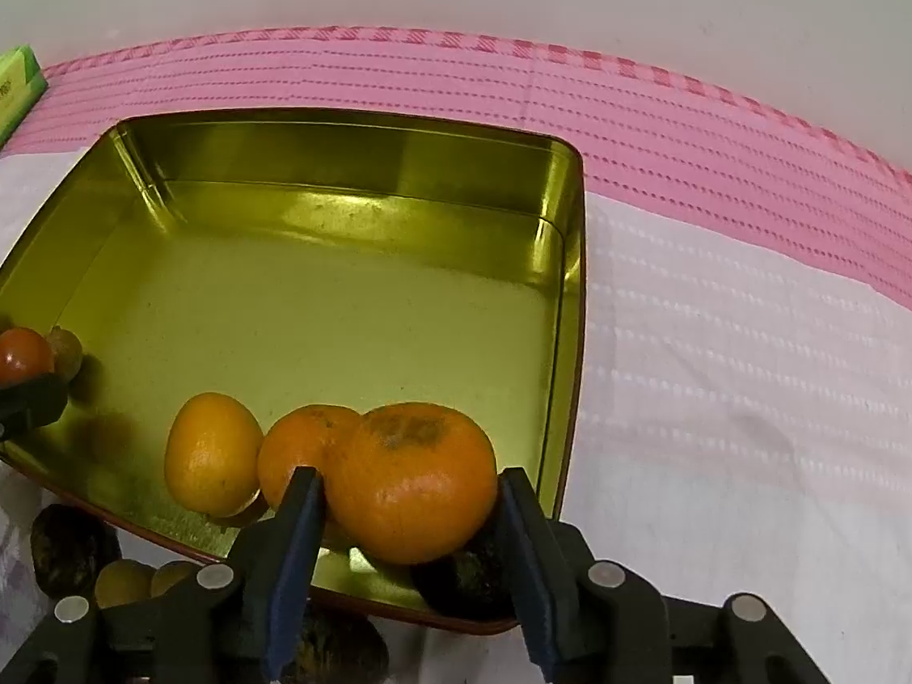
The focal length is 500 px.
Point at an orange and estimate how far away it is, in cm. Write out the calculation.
Pixel: (412, 475)
Edges: (354, 539), (472, 421)
Size in the image = √((472 − 354)² + (539 − 421)²) = 167 px
Real size ≈ 3.6 cm
Depth = focal length × real size ÷ size in the image = 500 × 3.6 ÷ 167 = 10.8 cm
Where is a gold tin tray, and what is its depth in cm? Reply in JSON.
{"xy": [278, 259], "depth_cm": 22.0}
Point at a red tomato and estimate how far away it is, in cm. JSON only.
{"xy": [22, 354], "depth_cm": 14.5}
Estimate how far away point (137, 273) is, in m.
0.22
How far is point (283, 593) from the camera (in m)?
0.08
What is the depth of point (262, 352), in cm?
19.7
